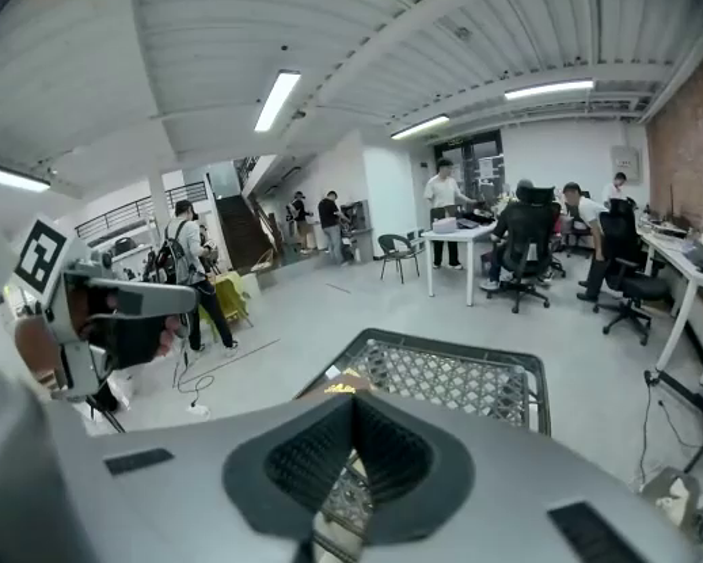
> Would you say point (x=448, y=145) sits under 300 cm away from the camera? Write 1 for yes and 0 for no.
0
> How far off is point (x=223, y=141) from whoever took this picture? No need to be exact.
It's roughly 281 cm from the lens.
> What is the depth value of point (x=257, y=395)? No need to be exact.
Roughly 132 cm from the viewpoint.
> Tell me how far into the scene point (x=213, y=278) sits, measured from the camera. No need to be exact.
Looks like 207 cm.
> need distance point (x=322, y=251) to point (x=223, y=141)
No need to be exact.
About 301 cm apart.
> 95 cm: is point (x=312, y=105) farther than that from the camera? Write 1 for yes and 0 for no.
1
